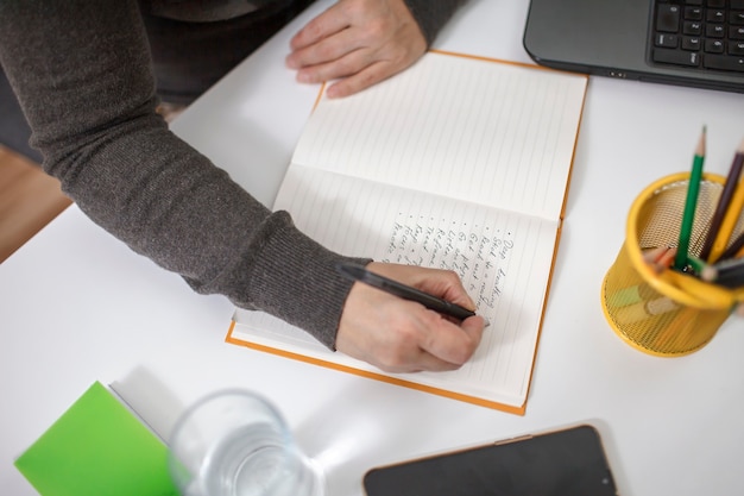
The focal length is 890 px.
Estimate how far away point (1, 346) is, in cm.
66.4
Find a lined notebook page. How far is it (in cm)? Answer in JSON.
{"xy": [430, 242], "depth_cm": 67.9}
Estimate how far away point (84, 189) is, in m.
0.67
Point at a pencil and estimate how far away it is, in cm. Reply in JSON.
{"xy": [691, 205], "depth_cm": 55.7}
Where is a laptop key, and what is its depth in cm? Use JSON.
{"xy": [676, 57], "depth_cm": 71.7}
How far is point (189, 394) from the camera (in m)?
0.64
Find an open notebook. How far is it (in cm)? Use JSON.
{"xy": [441, 202], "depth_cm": 69.5}
